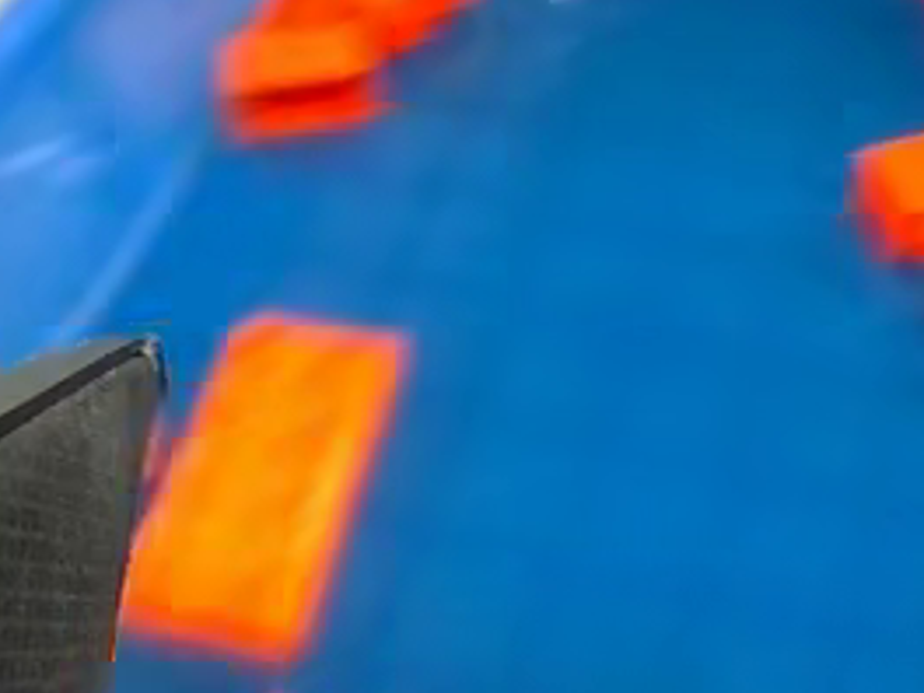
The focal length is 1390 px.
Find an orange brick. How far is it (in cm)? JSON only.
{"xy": [246, 523], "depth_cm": 22.2}
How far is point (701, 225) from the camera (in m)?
0.273
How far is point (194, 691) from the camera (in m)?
0.213
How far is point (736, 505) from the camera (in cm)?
23.3
